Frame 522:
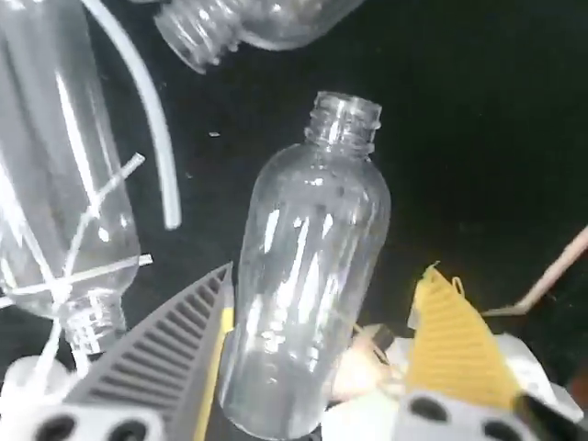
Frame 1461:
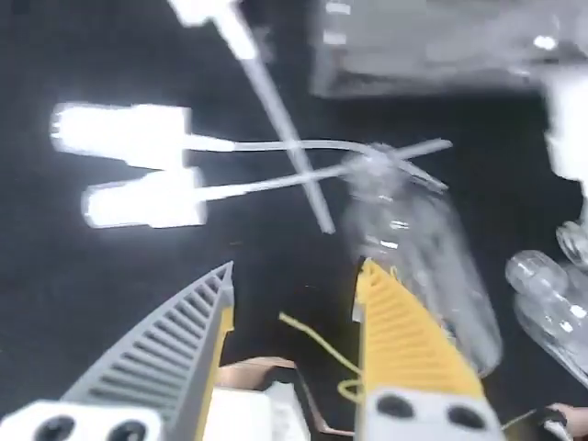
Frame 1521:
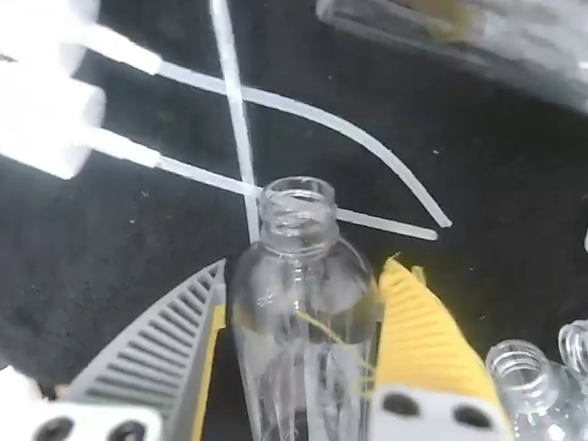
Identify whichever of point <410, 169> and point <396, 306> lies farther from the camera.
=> point <410, 169>
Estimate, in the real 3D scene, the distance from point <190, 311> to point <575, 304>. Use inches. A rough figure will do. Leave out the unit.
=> 6
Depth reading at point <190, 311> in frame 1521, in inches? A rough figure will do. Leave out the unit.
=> 5
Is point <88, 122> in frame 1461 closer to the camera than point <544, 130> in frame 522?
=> No.
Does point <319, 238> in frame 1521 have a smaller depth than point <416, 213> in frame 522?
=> Yes.
